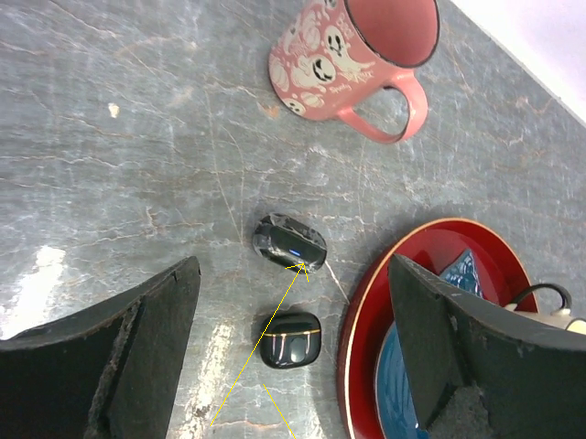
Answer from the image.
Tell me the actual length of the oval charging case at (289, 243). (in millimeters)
62
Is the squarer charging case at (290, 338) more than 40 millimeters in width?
yes
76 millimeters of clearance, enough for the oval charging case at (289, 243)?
yes
